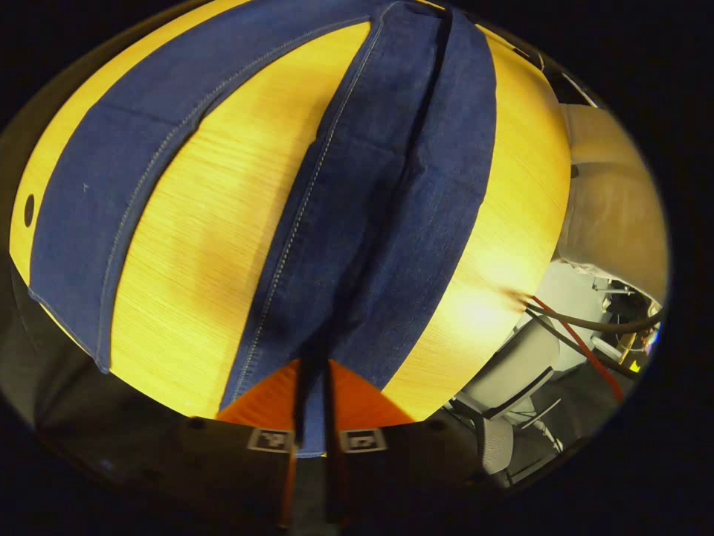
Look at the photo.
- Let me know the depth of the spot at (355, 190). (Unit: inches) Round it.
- About 6 in
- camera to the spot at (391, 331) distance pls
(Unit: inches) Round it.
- About 7 in
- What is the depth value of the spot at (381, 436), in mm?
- About 64 mm
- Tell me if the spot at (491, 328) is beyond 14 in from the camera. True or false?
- False
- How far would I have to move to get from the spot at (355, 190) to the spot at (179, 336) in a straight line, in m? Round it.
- About 0.19 m
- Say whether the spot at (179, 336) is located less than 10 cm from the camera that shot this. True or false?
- False
